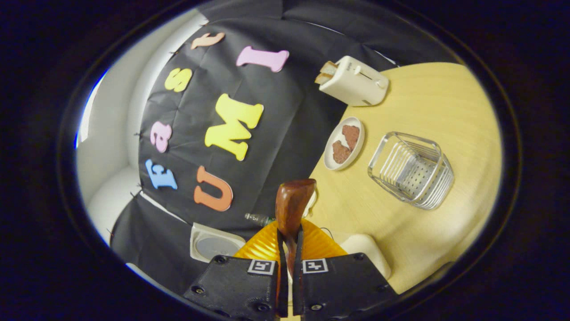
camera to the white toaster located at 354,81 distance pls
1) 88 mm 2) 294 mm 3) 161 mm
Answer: 2)
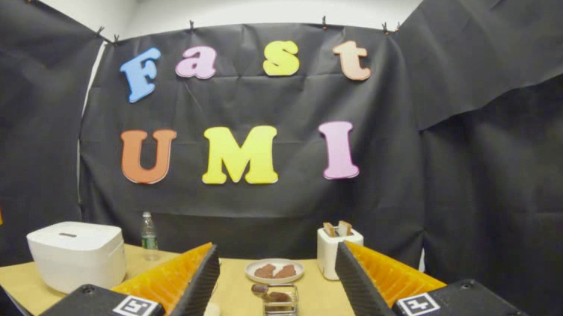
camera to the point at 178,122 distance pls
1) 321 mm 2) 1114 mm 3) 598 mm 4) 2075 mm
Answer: 2)
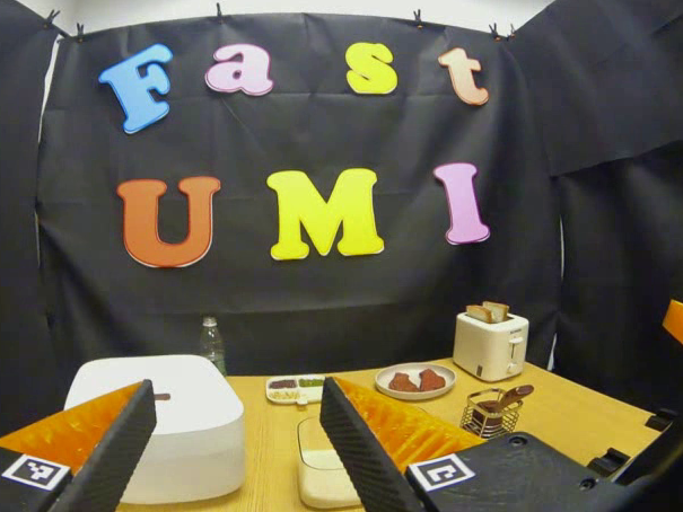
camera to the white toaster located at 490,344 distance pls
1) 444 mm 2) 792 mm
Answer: 2)
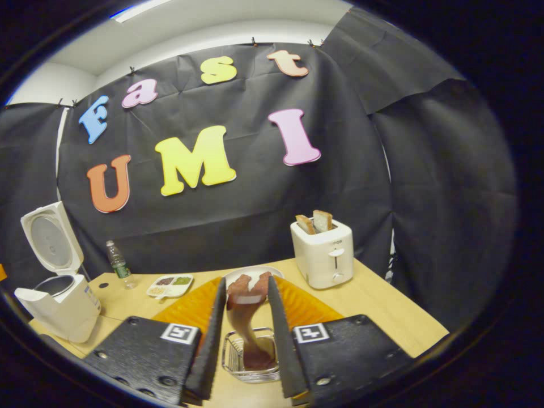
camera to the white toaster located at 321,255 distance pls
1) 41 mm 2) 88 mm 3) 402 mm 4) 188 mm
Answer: 3)
